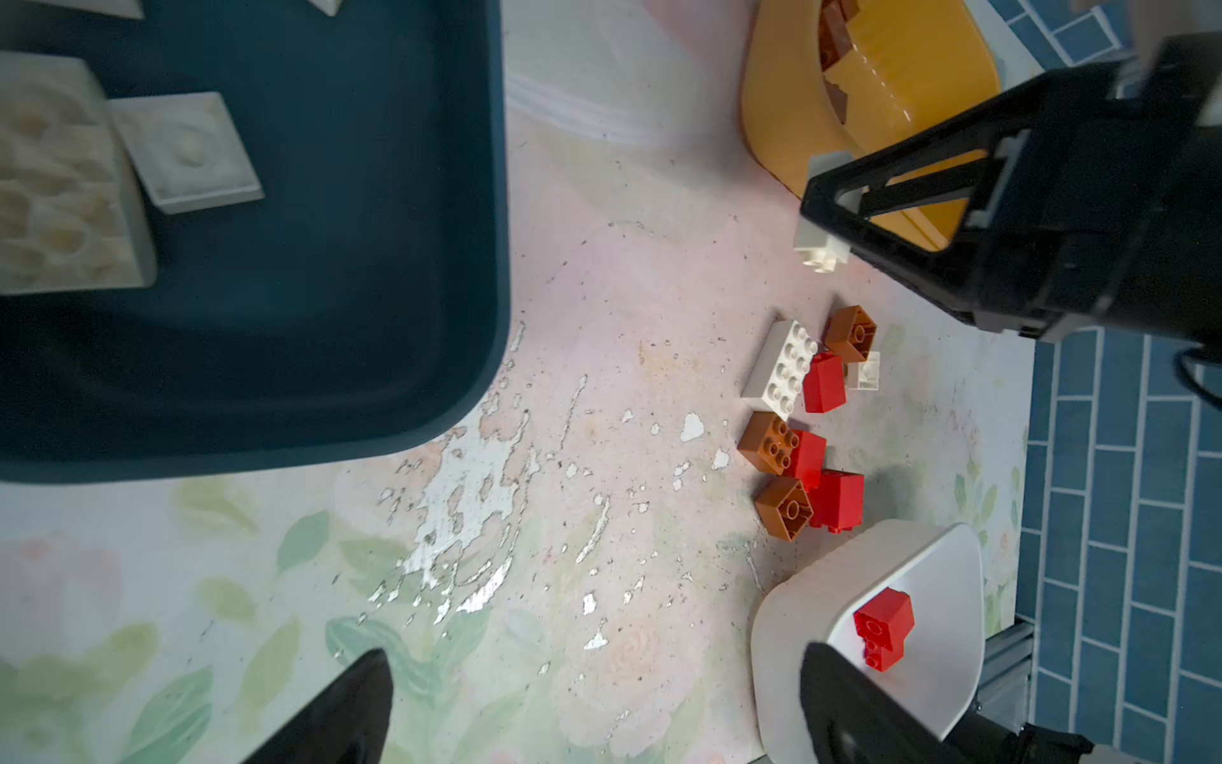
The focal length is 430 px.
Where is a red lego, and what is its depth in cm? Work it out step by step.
Pixel: (825, 396)
Edge pixels: (821, 354), (826, 411)
Size in pixels = sqrt((826 - 821)^2 + (411 - 354)^2) = 57 px
Physical size: about 4.3 cm
Depth = focal length * physical size / size in pixels = 430 * 4.3 / 57 = 32.4 cm
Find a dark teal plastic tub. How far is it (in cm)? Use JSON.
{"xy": [311, 338], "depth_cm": 18.0}
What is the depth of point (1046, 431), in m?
0.611
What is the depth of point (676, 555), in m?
0.290
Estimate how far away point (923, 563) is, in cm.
39.7
